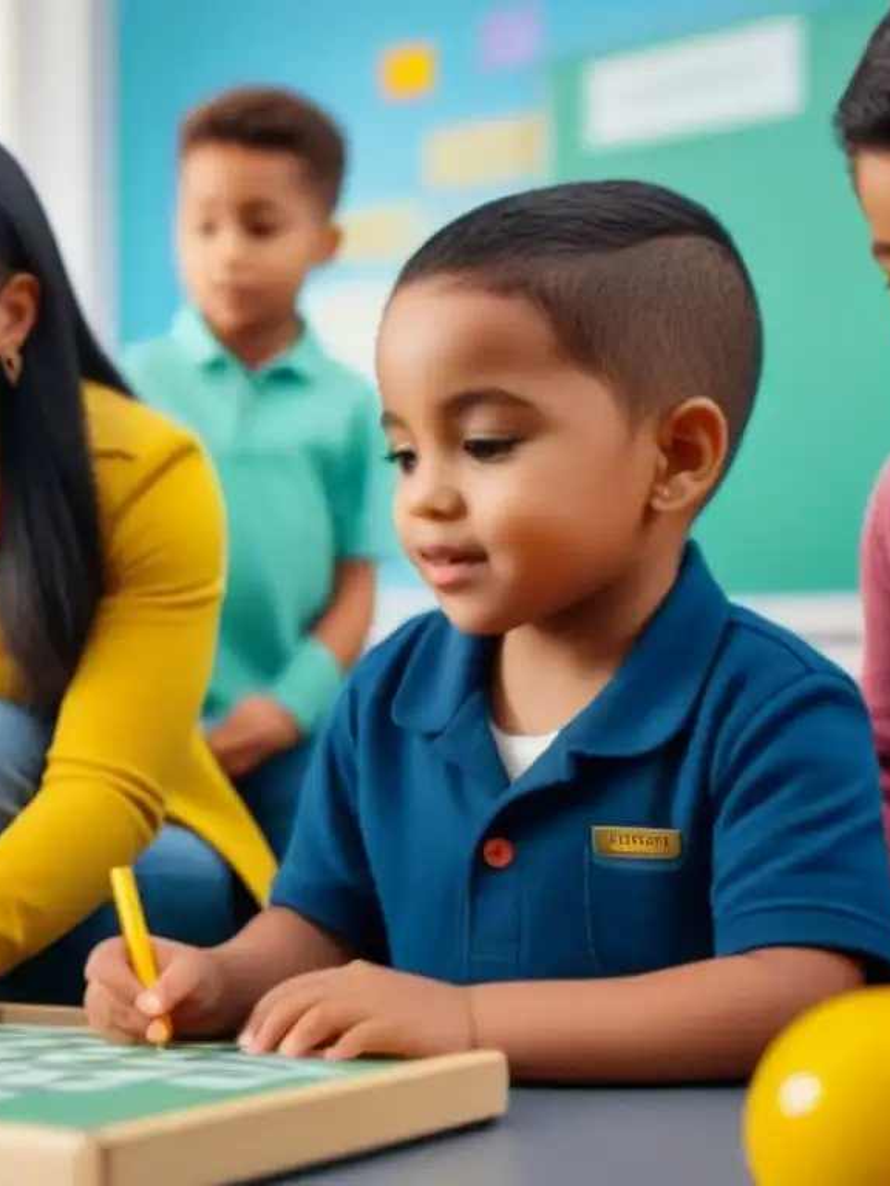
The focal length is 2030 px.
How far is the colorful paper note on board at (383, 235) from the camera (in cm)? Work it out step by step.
Edge pixels: (342, 236), (428, 229)
Actual size ≈ 11.8 cm
Size in pixels = √((428 - 342)² + (236 - 229)²) = 86 px
Distance = focal length · actual size / size in pixels = 2030 · 11.8 / 86 = 278.5 cm
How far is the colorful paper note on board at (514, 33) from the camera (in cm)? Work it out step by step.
Edge pixels: (511, 7), (511, 67)
Actual size ≈ 7.9 cm
Size in pixels = 67 - 7 = 60 px
Distance = focal length · actual size / size in pixels = 2030 · 7.9 / 60 = 267.3 cm
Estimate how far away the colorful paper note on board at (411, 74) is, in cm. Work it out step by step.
Edge pixels: (378, 71), (436, 71)
Actual size ≈ 7.9 cm
Size in pixels = 436 - 378 = 58 px
Distance = focal length · actual size / size in pixels = 2030 · 7.9 / 58 = 276.5 cm
